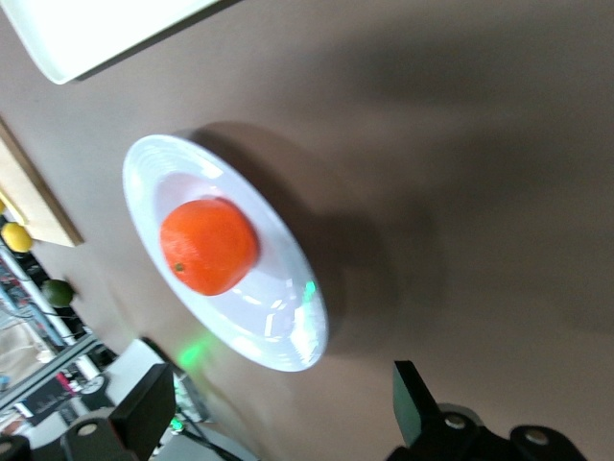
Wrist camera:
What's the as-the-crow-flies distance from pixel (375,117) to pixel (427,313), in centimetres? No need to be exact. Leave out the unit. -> 12
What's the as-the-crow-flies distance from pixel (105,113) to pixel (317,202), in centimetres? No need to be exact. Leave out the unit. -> 25
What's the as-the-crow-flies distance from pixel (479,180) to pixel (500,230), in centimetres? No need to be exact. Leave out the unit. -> 3
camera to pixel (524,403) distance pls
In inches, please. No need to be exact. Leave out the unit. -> 9
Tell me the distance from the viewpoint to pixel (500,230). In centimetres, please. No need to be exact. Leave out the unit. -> 17
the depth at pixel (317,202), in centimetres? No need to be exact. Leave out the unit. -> 24
